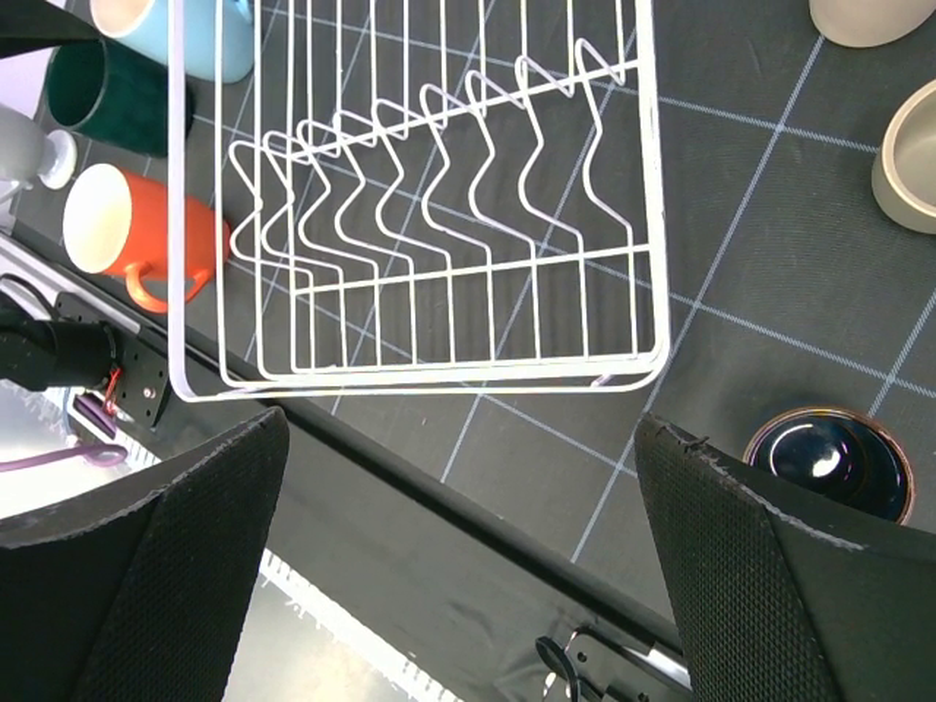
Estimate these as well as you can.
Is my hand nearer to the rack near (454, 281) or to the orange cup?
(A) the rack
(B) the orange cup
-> (A)
